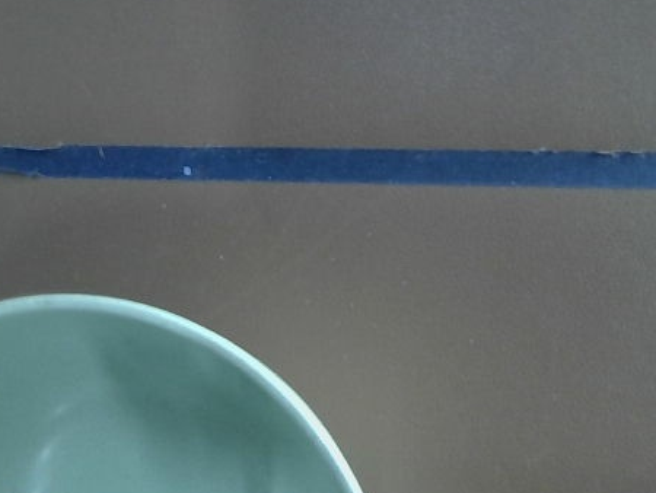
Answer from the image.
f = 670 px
the spot at pixel column 464, row 302 depth from viewpoint	0.19 metres
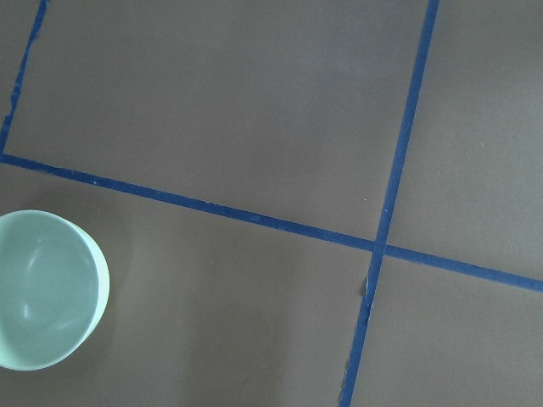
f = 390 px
the spot at pixel column 266, row 376 depth from viewpoint	0.37 metres
